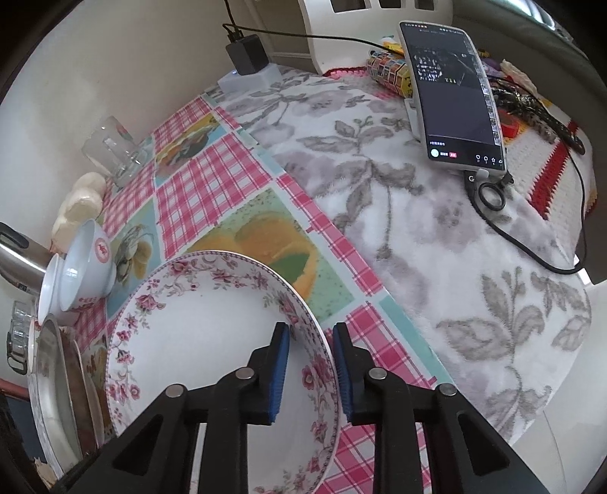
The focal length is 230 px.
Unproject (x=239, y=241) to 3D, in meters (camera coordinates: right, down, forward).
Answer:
(-0.052, -0.020, 0.173)

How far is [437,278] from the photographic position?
12.7 cm

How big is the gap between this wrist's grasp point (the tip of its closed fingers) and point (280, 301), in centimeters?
2.4

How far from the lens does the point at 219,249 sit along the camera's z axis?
0.175 m

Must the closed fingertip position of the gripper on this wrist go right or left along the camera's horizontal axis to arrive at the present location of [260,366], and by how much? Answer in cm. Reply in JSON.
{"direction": "left", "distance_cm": 1.9}

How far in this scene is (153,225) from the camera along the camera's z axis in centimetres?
21.6

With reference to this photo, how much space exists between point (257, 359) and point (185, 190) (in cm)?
21.1

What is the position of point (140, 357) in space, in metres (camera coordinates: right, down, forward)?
(-0.135, 0.073, 0.143)

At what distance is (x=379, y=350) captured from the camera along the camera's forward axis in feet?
0.389

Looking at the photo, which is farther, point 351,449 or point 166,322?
point 166,322

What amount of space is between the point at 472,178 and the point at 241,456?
0.668 feet

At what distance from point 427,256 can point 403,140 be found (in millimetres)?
112

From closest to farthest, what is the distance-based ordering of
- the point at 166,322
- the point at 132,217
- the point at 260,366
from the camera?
the point at 260,366
the point at 166,322
the point at 132,217

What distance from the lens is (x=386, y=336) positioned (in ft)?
0.396

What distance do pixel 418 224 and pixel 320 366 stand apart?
4.28 inches

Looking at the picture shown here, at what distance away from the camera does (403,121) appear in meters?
0.184

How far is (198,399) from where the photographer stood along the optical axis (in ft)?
0.211

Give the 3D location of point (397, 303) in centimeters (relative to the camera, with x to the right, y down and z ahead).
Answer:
(5.2, 2.1, 12.8)

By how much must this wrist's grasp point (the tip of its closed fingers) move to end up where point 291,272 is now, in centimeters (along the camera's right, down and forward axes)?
(-1.2, -3.3, 2.3)

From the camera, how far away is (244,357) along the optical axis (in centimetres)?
13.4

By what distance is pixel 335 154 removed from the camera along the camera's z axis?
182 mm

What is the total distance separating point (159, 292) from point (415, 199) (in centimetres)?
20.4

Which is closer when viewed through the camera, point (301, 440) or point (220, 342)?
point (301, 440)

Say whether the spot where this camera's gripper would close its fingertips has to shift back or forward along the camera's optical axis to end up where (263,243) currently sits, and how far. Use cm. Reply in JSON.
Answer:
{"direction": "forward", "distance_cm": 3.7}

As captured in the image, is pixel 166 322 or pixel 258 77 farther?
pixel 258 77

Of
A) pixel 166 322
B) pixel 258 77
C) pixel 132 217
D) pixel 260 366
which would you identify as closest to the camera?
pixel 260 366

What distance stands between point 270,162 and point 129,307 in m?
0.177
